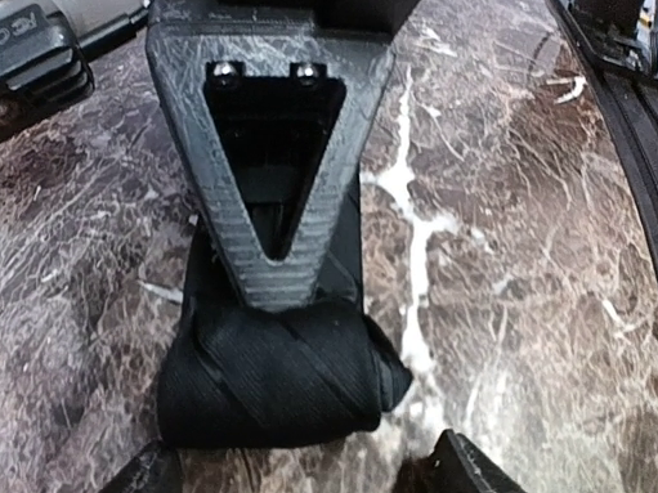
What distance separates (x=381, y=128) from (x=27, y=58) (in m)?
0.144

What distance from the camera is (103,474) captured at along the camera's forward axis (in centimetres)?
9.3

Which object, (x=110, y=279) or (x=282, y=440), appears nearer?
(x=282, y=440)

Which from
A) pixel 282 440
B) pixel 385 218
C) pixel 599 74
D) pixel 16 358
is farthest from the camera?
pixel 599 74

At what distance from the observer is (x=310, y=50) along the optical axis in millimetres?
103

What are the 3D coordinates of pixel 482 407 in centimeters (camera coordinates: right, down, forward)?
(4.2, 4.4, 11.1)

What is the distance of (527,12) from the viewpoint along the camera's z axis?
0.330 metres

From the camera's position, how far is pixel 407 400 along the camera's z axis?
0.112m

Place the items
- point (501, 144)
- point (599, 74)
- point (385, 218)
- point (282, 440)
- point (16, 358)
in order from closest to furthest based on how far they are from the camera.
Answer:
point (282, 440), point (16, 358), point (385, 218), point (501, 144), point (599, 74)

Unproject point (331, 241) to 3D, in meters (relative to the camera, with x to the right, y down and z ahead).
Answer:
(0.001, -0.001, 0.110)

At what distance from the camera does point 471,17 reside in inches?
11.82

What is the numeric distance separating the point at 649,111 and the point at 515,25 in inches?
5.03

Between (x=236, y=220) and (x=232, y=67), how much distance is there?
0.122ft

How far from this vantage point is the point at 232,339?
0.088m

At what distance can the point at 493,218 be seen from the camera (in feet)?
0.518

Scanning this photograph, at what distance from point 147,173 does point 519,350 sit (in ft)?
0.494

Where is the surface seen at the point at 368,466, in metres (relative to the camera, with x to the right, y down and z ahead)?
(0.011, 0.055, 0.100)

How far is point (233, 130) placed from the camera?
122 millimetres

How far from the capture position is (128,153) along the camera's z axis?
17.5 centimetres

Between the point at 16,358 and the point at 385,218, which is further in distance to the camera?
the point at 385,218

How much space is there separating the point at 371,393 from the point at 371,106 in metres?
0.069

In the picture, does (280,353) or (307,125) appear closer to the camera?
(280,353)

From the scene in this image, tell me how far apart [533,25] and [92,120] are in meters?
0.333
